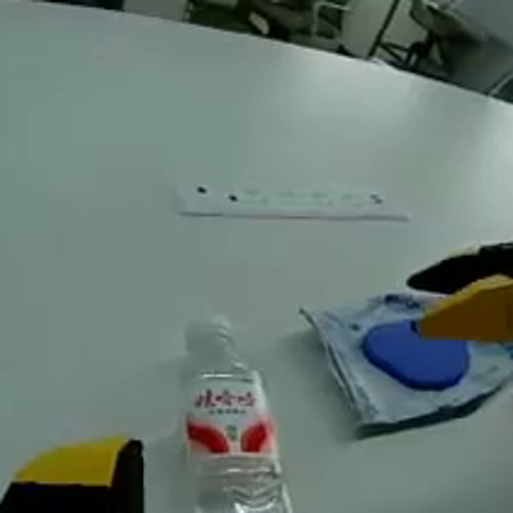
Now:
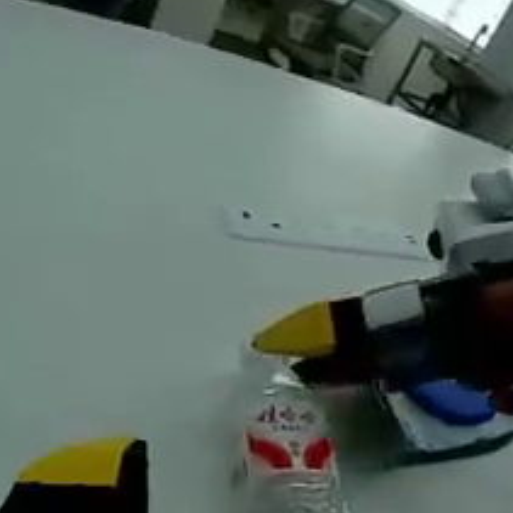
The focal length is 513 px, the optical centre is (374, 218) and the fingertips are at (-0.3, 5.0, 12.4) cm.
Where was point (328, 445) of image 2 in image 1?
[265, 427]
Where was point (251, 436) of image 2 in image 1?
[190, 422]
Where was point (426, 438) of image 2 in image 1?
[386, 409]
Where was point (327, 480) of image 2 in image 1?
[264, 463]
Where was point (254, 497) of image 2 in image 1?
[197, 482]
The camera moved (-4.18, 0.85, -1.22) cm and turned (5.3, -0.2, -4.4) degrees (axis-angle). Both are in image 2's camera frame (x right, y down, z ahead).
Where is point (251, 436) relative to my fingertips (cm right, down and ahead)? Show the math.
In image 1: (190, 422)
Lens distortion: too large to triangulate
Depth ≈ 24.7 cm
Right of the camera ≈ -6.5 cm
Down from the camera ≈ 11.5 cm
From the fingertips = (right, down, depth) - fingertips = (-6.5, 11.5, 24.7) - (-0.3, 5.0, 12.4) = (-6.2, 6.5, 12.3) cm
Would closing now pinch that exact spot? no
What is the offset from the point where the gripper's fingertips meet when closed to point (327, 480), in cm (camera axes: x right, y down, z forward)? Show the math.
In image 1: (264, 463)
Lens distortion: too large to triangulate
Depth ≈ 23.8 cm
Right of the camera ≈ -2.5 cm
Down from the camera ≈ 13.5 cm
From the fingertips = (right, down, depth) - fingertips = (-2.5, 13.5, 23.8) - (-0.3, 5.0, 12.4) = (-2.2, 8.5, 11.4) cm
Would closing now pinch that exact spot? no
